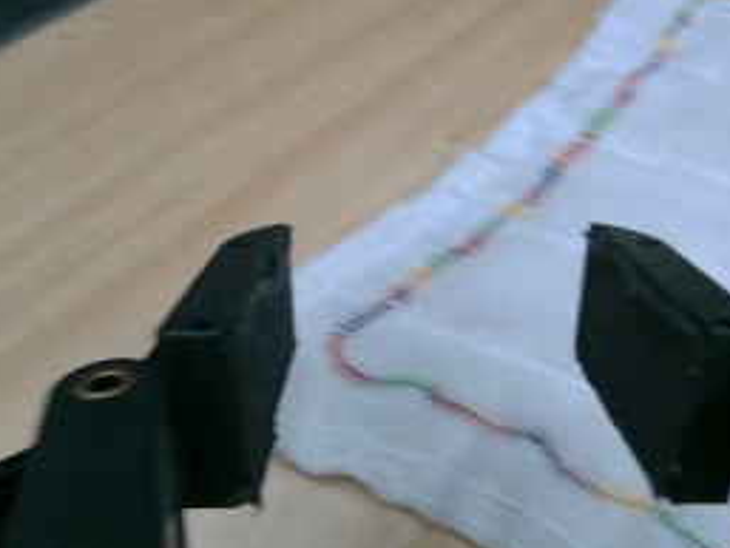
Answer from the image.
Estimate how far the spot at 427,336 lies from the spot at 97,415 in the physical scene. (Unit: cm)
About 12.1 cm.

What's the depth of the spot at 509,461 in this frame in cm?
About 15.8 cm.

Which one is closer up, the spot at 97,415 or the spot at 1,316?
The spot at 97,415.

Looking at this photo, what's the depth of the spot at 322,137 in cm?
About 23.1 cm.

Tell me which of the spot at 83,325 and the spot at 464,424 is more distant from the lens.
The spot at 83,325.

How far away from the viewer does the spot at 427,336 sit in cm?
About 18.1 cm.

